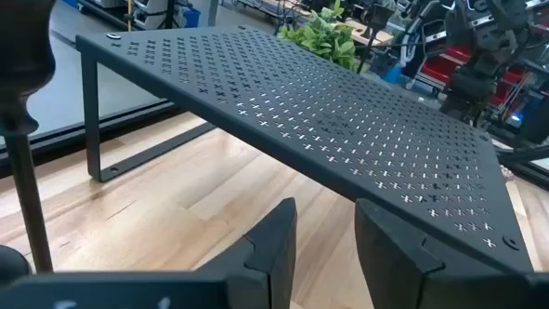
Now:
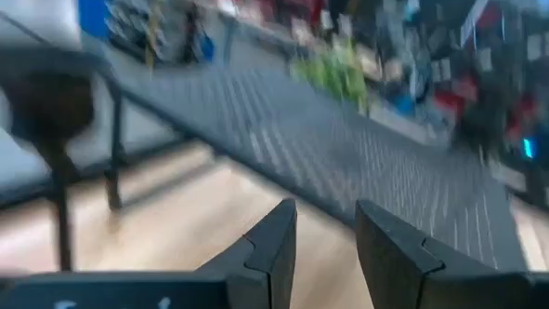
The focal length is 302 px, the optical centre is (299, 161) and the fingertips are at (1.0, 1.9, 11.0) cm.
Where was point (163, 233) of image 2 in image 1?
[149, 202]
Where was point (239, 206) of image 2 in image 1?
[232, 172]
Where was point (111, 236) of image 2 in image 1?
[93, 208]
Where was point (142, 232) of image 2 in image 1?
[126, 202]
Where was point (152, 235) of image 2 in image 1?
[138, 205]
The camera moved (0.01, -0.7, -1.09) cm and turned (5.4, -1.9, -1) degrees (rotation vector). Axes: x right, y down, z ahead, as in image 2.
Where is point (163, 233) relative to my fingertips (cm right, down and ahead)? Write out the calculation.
Same point in image 1: (149, 202)
Lens distortion: small
Without the rotation = (149, 202) rotated by (-5.4, 1.9, 1) degrees = (158, 228)
Shift in x = 158 - 163 = -5 px, too small to triangulate
Estimated depth ≈ 29.2 cm
Right of the camera ≈ -13.3 cm
Down from the camera ≈ 6.9 cm
Offset = (right, down, depth) - fingertips = (-13.3, 6.9, 29.2) - (1.0, 1.9, 11.0) = (-14.3, 5.0, 18.2) cm
Is that point where the fingertips would close? no
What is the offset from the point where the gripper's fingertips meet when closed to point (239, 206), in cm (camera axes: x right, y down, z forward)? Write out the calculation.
Same point in image 1: (232, 172)
Lens distortion: small
Without the rotation = (232, 172) rotated by (-5.4, 1.9, 1) degrees = (242, 199)
Shift in y = 199 - 206 = -7 px, too small to triangulate
Estimated depth ≈ 36.0 cm
Right of the camera = (x - centre x) × depth / focal length = (239 - 299) × 36.0 / 302 = -7.2 cm
Down from the camera = (y - centre y) × depth / focal length = (206 - 161) × 36.0 / 302 = 5.4 cm
Offset = (right, down, depth) - fingertips = (-7.2, 5.4, 36.0) - (1.0, 1.9, 11.0) = (-8.2, 3.5, 25.0) cm
Is that point where the fingertips would close? no
